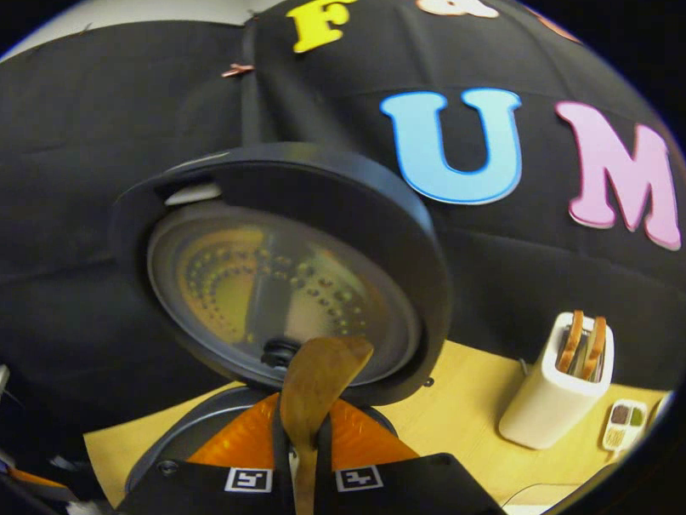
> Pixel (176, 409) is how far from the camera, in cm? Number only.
34.0
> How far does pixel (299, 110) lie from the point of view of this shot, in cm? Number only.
64.5
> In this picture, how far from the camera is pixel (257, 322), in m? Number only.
0.194
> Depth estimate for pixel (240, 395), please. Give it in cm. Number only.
23.9
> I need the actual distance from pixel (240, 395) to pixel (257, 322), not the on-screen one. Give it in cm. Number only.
12.6
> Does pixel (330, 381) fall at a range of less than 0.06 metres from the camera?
no
